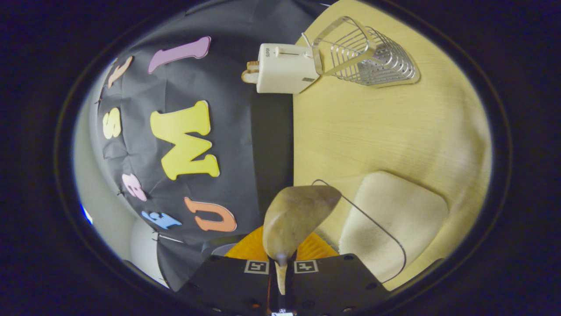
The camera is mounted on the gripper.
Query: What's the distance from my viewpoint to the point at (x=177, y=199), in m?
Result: 0.601
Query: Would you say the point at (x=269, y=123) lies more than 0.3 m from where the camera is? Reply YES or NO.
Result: YES.
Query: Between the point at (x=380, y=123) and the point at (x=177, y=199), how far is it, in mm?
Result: 850
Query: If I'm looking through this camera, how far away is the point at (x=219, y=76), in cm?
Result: 37.5
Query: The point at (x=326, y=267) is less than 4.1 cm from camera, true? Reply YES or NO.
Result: NO.
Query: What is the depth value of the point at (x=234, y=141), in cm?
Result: 52.7
